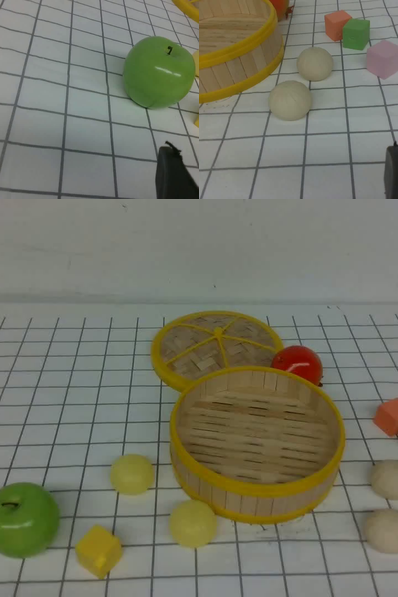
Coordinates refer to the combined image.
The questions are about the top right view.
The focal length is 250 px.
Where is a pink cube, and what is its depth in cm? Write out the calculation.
Pixel: (385, 58)
Endpoints: (376, 75), (391, 42)
Size in the image = √((391 − 376)² + (75 − 42)²) = 36 px
Real size ≈ 5.0 cm
Depth = focal length × real size ÷ size in the image = 250 × 5.0 ÷ 36 = 34.7 cm
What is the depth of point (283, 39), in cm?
44.0
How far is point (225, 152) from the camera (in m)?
0.278
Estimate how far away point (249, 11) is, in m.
0.446
